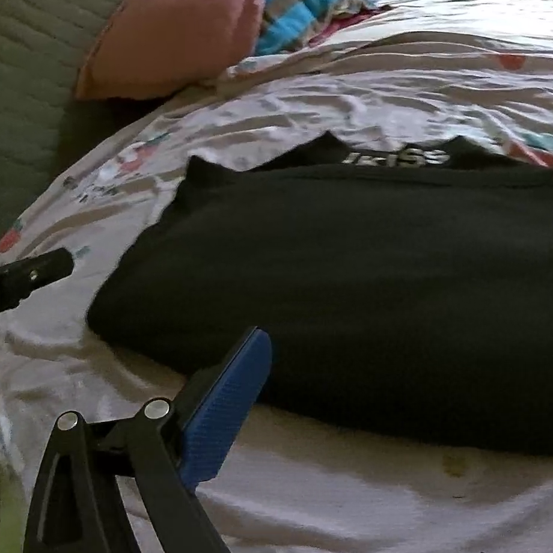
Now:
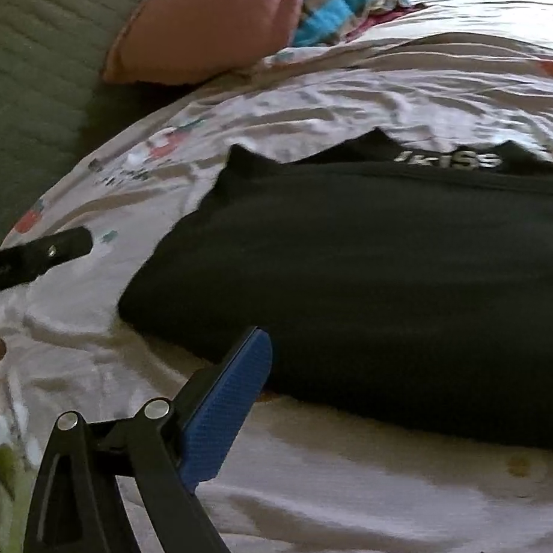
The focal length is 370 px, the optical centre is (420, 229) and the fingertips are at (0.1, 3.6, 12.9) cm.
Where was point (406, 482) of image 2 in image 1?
[339, 482]
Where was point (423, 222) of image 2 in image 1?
[366, 221]
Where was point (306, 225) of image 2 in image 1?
[256, 230]
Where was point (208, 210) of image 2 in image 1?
[169, 221]
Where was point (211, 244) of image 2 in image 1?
[172, 254]
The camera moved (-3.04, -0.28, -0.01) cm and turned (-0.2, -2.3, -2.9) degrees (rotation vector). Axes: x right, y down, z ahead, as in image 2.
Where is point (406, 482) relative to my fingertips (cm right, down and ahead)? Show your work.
Same point in image 1: (339, 482)
Lens distortion: too large to triangulate
Estimated depth ≈ 14.2 cm
Right of the camera ≈ -0.6 cm
Down from the camera ≈ 11.7 cm
Offset = (right, down, depth) − fingertips = (-0.6, 11.7, 14.2) − (0.1, 3.6, 12.9) = (-0.7, 8.1, 1.3) cm
Would the fingertips close on that exact spot? no
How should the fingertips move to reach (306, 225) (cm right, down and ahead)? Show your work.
Same point in image 1: (256, 230)
Lens distortion: too large to triangulate
Estimated depth ≈ 26.9 cm
Right of the camera ≈ -8.5 cm
Down from the camera ≈ -0.3 cm
Offset = (right, down, depth) − fingertips = (-8.5, -0.3, 26.9) − (0.1, 3.6, 12.9) = (-8.6, -3.9, 14.0) cm
Would the fingertips close on that exact spot? no
